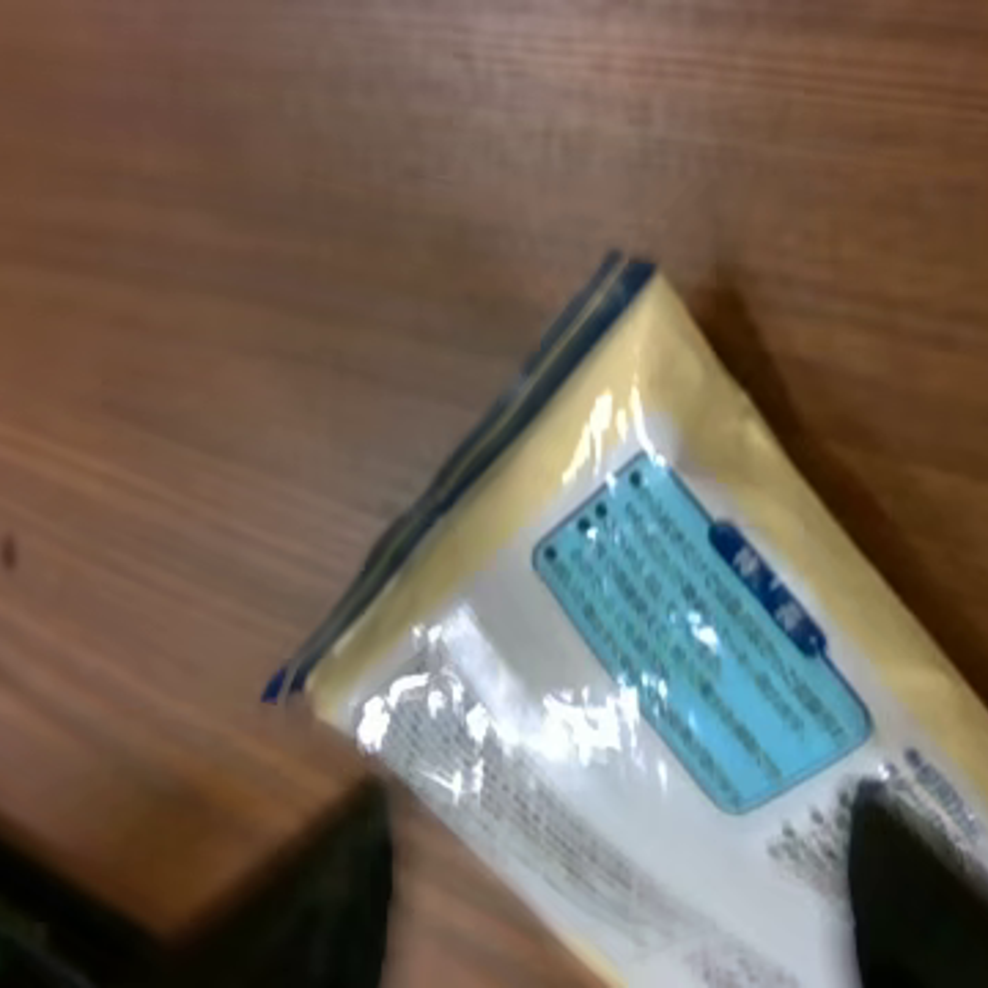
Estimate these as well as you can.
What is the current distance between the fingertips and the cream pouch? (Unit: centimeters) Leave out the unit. 5.5
